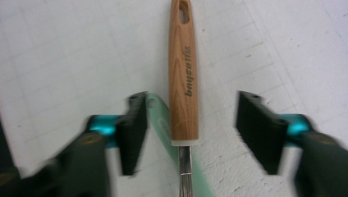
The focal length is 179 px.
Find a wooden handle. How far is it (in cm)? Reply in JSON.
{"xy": [183, 82], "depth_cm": 12.9}
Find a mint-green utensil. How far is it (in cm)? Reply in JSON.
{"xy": [161, 123], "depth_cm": 13.9}
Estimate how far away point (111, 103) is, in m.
0.151
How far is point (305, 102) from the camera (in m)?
0.140
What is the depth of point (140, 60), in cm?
15.3
